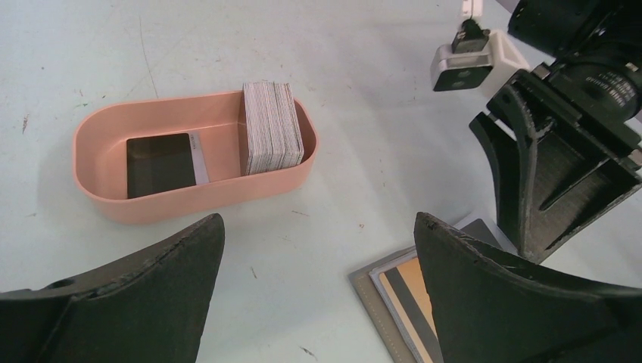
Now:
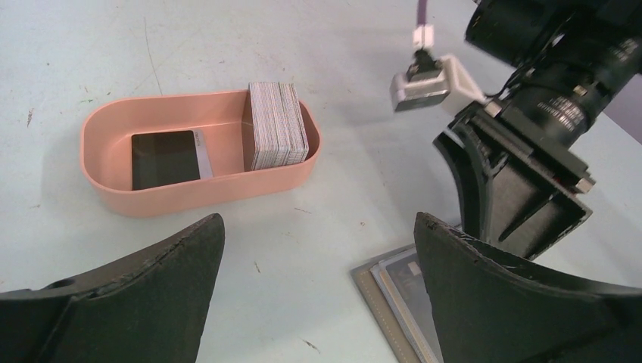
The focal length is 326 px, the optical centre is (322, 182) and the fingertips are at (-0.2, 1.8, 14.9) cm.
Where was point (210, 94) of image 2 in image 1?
[205, 96]
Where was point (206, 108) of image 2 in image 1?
[201, 110]
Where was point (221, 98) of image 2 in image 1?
[216, 100]
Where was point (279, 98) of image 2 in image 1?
[273, 99]
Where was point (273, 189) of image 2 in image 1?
[270, 192]
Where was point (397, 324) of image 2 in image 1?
[395, 329]
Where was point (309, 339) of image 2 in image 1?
[306, 346]
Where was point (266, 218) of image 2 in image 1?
[263, 222]
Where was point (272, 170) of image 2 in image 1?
[268, 174]
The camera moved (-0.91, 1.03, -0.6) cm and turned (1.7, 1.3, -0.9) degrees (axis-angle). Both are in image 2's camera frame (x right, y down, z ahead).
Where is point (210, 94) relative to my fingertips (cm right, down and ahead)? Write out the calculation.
Match in image 1: (205, 96)
Lens distortion: small, but there's too little parallax to triangulate reliably
Depth ≈ 30.3 cm
Right of the camera = (x - centre x) · depth / focal length = (210 - 322) · 30.3 / 326 = -10.4 cm
Down from the camera = (y - centre y) · depth / focal length = (94 - 182) · 30.3 / 326 = -8.2 cm
Offset = (right, down, depth) - fingertips = (-10.4, -8.2, 30.3) - (-0.2, 1.8, 14.9) = (-10.2, -10.0, 15.4) cm
Between the fingers? no
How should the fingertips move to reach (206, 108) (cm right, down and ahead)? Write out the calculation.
Match in image 1: (201, 110)
Lens distortion: small
Without the rotation = (201, 110) rotated by (-1.7, -1.3, 0.9) degrees = (194, 118)
Parallax in x = 194 - 206 = -12 px
Pixels from centre = 194 - 322 = -128 px
Depth = (focal length · move right - pixels from centre · move ahead) / parallax = (326 · (-0.91) - (-128) · (-0.6)) / (-12) = (-296.66 - 76.8) / (-12) = -373.46 / (-12) = 31.1 cm
Right of the camera = (x - centre x) · depth / focal length = (206 - 322) · 31.1 / 326 = -11.1 cm
Down from the camera = (y - centre y) · depth / focal length = (108 - 182) · 31.1 / 326 = -7.1 cm
Offset = (right, down, depth) - fingertips = (-11.1, -7.1, 31.1) - (-0.2, 1.8, 14.9) = (-10.9, -8.9, 16.2) cm
Between the fingers? no
